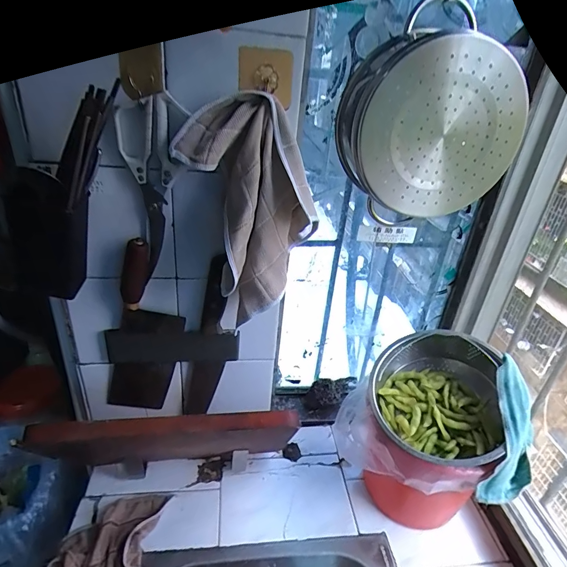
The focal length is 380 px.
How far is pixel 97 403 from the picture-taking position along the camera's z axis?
0.63m

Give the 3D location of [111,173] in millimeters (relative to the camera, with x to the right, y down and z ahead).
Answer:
(-209, -134, 467)

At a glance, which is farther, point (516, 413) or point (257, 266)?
point (516, 413)

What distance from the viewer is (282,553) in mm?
588

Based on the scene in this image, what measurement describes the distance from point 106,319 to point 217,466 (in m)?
0.34

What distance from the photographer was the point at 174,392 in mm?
637

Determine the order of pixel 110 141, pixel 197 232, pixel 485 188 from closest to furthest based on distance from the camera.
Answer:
pixel 110 141 < pixel 197 232 < pixel 485 188

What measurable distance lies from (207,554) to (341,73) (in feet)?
2.44

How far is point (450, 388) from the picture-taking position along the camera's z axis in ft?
2.07

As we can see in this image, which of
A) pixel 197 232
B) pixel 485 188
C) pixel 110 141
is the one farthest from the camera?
pixel 485 188

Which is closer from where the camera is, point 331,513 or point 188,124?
point 188,124

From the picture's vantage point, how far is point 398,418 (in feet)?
2.01

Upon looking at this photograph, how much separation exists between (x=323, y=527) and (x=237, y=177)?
0.56 meters

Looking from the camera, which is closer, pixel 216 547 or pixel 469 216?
pixel 216 547

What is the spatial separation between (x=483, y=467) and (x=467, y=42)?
545 millimetres

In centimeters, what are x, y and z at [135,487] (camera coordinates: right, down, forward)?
(-25.1, 34.7, 65.4)

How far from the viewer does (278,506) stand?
2.117 ft

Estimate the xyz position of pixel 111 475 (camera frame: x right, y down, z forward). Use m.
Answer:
(-0.302, 0.336, 0.674)

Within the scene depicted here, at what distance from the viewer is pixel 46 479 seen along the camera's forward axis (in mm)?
659

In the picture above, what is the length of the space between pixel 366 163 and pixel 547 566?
61.3 cm

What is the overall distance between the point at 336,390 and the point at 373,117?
542mm

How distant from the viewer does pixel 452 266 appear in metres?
0.74

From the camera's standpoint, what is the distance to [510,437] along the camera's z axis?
508 mm
